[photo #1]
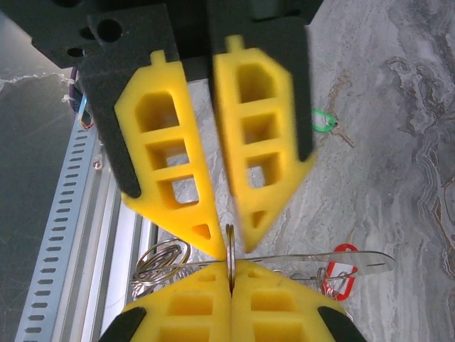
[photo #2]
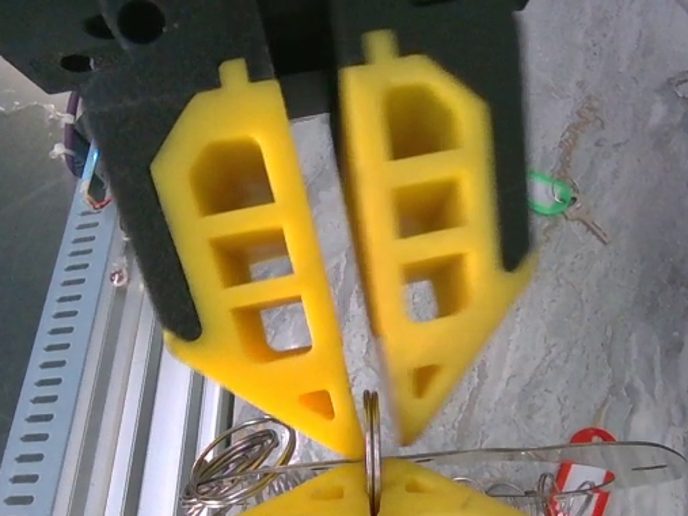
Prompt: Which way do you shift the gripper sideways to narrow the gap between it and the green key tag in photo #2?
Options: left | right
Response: right

